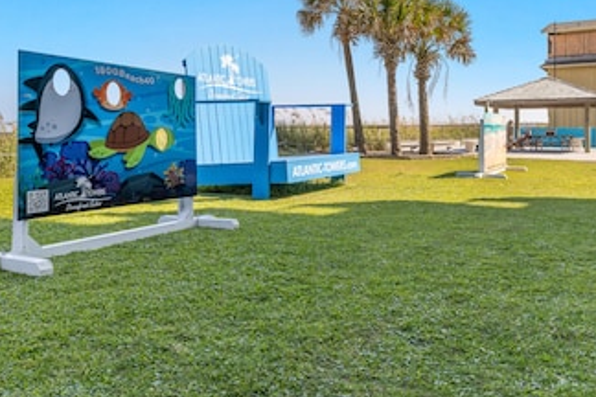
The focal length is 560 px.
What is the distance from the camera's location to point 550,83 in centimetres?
2004

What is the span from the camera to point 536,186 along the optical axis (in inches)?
342

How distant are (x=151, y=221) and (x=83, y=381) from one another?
3.70 metres

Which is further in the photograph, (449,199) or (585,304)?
(449,199)

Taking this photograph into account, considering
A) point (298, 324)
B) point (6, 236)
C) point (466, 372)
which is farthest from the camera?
point (6, 236)

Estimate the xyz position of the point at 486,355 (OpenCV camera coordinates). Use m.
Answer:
(0.72, 0.59, 2.18)

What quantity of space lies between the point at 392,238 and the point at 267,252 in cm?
106

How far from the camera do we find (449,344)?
7.57 ft

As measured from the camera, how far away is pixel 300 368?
6.95 feet

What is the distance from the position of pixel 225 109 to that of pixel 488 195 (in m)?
3.78

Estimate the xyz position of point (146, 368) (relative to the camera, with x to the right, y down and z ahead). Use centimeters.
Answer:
(-54, 60, 218)

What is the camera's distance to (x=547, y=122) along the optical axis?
88.9 ft

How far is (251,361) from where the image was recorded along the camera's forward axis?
2.20 metres

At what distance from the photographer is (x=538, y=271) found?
11.2 feet

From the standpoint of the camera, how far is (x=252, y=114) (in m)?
7.80

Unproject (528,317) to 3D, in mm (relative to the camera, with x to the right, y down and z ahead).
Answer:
(1063, 534, 2594)

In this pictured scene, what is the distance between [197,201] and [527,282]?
15.7 ft

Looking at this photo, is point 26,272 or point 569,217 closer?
point 26,272

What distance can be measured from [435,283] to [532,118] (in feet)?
90.2

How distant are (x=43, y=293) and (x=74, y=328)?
71cm

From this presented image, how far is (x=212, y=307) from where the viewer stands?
2869mm

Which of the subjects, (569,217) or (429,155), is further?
(429,155)

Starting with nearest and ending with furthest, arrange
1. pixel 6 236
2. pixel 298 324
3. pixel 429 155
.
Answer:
pixel 298 324
pixel 6 236
pixel 429 155
